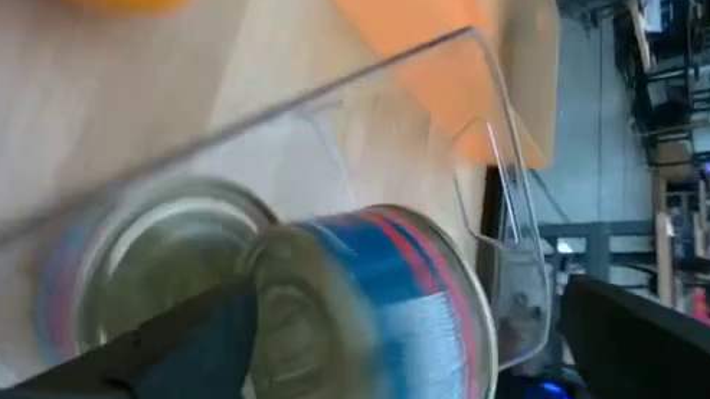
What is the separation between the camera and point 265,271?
0.385ft

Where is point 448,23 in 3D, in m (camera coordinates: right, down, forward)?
(0.085, -0.158, 0.421)

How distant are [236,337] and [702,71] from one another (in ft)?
15.873

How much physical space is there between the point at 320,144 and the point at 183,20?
98 millimetres

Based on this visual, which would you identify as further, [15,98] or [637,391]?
[15,98]

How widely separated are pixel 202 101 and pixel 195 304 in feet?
0.485

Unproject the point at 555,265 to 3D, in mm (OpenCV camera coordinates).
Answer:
(1238, 411, 2836)

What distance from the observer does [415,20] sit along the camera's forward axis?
0.373m

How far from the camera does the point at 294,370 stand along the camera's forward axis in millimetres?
107

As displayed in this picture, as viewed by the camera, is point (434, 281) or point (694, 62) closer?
point (434, 281)

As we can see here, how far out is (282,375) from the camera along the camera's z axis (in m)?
0.109

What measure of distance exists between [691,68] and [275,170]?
185.96 inches

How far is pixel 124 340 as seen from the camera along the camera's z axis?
0.232 ft

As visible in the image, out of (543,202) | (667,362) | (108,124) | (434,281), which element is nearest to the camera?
(667,362)

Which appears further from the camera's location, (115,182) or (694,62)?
(694,62)

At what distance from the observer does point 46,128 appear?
162 mm

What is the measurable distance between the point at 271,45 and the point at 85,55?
0.323 feet

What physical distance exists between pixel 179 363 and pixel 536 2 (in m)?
0.514

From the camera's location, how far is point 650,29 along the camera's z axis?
2657 mm

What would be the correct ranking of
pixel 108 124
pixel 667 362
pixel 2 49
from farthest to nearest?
pixel 108 124 > pixel 2 49 > pixel 667 362

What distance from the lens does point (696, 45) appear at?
378.7cm

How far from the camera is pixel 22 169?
0.509ft

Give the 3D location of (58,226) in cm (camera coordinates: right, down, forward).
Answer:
(-10.3, 1.0, 16.2)
